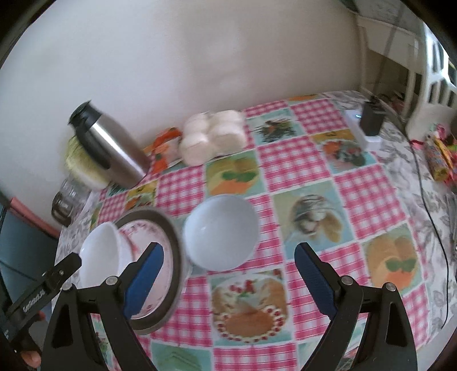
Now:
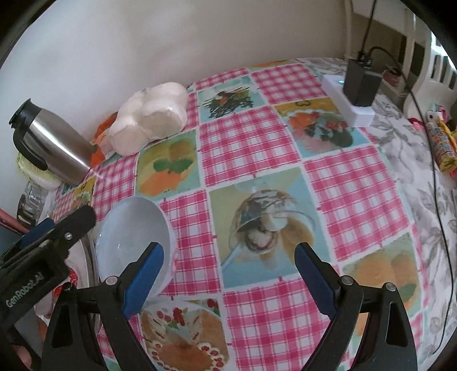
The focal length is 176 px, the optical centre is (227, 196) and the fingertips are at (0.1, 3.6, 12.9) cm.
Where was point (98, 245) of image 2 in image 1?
[186, 230]
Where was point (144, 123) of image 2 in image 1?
[216, 141]
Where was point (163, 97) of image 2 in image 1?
[231, 122]
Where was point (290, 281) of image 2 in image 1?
[329, 252]
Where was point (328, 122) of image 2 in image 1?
[348, 148]
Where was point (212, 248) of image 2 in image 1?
[276, 233]
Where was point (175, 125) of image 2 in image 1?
[239, 146]
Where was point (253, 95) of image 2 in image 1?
[294, 126]
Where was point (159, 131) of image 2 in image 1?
[226, 149]
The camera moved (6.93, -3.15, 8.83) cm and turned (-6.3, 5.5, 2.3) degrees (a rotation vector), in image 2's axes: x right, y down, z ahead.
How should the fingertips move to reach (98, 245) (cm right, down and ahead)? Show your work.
Same point in image 1: (186, 230)
Lens distortion: too large to triangulate
Depth by eye ≈ 16.3 cm
Right of the camera ≈ -15.5 cm
Down from the camera ≈ 5.9 cm
Offset = (right, down, depth) - fingertips = (-15.5, 5.9, 16.3) - (0.1, 3.6, 12.9) = (-15.6, 2.3, 3.4) cm
Between the fingers? no
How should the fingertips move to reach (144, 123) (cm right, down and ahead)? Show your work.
Same point in image 1: (216, 141)
Lens distortion: too large to triangulate
Depth by eye ≈ 23.7 cm
Right of the camera ≈ -13.1 cm
Down from the camera ≈ -11.5 cm
Offset = (right, down, depth) - fingertips = (-13.1, -11.5, 23.7) - (0.1, 3.6, 12.9) = (-13.2, -15.1, 10.8) cm
Between the fingers? no
